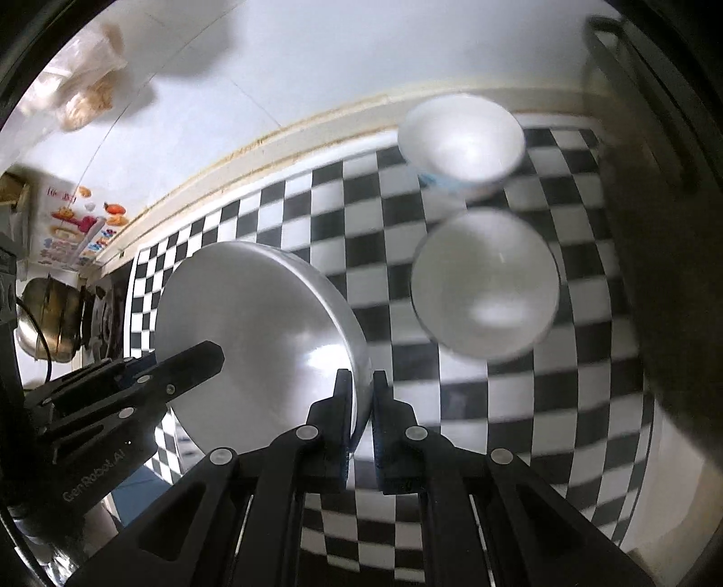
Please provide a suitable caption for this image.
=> A black gripper grasps a white dish over a checkered surface.
Is pixel [183, 504] farther from the camera than pixel [475, 133]?
=> no
How far away does the plate at [253, 334] sit from the point where this was shot?
=> 0.146 m
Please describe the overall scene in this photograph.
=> A black robotic gripper holds a white, rounded dish above a surface covered with a black-and-white checkered pattern. Two more white, round dishes rest on the checkered surface near a pale wall. Metal cookware and a colorful printed picture are visible at the left side.
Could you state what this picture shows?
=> The picture shows a black gripper holding a white dish, with two other white dishes on a black-and-white checkered surface.
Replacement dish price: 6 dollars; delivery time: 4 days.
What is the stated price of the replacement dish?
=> The stated price is 6 dollars.
